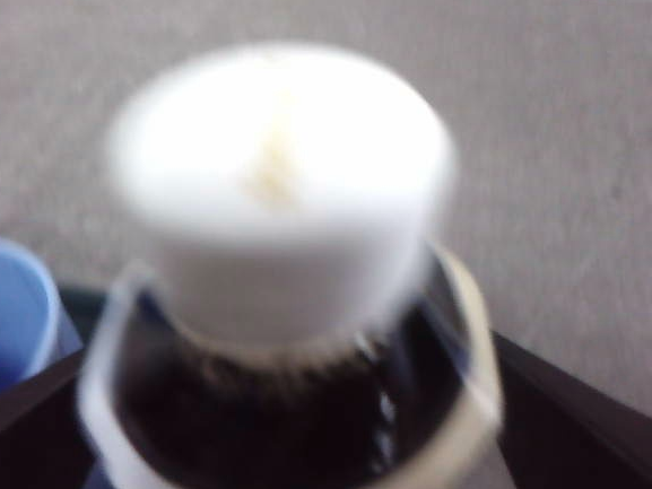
Answer with one object name: which is farther from the gripper's fingertips, the dark liquid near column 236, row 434 or the white cap near column 284, row 171?
white cap
The white cap near column 284, row 171 is the goal: which vertical direction on screen gets the dark oolong bottle there?
up
Depth relative to the camera, the dark oolong bottle vs the white cap near column 284, row 171: closer or farther?
closer
